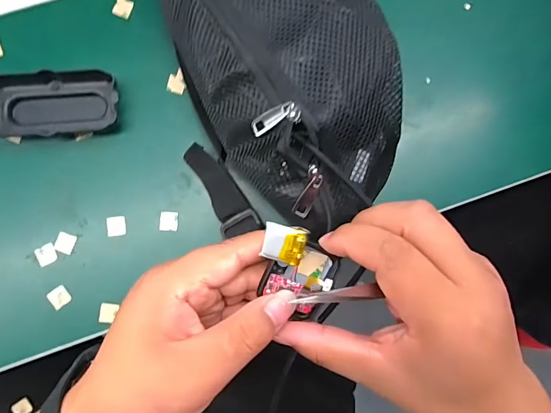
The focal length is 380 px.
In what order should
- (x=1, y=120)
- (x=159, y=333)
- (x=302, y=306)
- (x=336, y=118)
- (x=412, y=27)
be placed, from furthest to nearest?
(x=412, y=27) > (x=1, y=120) > (x=336, y=118) > (x=302, y=306) > (x=159, y=333)

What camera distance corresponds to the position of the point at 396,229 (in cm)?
18.8

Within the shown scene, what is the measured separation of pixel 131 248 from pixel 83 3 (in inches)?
8.99

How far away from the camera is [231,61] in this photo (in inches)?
10.79

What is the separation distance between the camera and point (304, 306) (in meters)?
0.21

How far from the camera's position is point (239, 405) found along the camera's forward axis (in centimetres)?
32.0

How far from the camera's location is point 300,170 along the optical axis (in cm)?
28.2

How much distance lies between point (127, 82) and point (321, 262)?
0.25 m

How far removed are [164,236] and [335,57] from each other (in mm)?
203

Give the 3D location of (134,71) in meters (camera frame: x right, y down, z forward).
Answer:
(-0.130, -0.123, 0.343)

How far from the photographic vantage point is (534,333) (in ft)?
1.92

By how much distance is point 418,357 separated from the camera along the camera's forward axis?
178 mm

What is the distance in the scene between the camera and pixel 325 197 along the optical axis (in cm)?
29.2

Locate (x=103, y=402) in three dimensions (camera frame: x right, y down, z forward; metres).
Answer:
(-0.084, 0.095, 0.185)

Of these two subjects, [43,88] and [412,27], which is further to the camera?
[412,27]

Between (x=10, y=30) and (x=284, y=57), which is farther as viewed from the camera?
(x=10, y=30)

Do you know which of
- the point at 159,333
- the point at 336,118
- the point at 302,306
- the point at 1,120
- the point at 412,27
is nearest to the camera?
the point at 159,333

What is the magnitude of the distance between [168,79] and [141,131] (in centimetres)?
5.3

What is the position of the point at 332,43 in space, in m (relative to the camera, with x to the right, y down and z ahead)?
(0.040, -0.115, 0.268)

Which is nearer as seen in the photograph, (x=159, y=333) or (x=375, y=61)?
(x=159, y=333)

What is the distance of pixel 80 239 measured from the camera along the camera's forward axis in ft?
1.08

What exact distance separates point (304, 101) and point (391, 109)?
7.3cm

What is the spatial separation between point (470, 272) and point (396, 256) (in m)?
0.04
